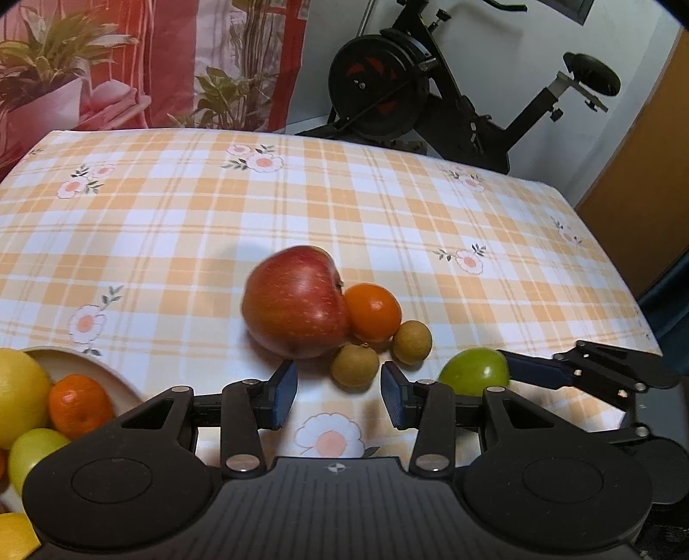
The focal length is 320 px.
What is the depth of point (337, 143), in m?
0.370
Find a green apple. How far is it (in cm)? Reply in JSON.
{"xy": [472, 370], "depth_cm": 16.4}
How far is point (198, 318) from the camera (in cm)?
19.3
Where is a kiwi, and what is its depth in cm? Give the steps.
Pixel: (355, 364)
Edges: (344, 386), (367, 345)
Span in the image = √((367 - 344)² + (386 - 345)²) = 47 px
Real span ≈ 2.7 cm
Depth = focal length · real span / span in the image = 320 · 2.7 / 47 = 18.4 cm
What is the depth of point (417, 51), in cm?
89.7
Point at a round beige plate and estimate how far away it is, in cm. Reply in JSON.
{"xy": [94, 370], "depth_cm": 13.0}
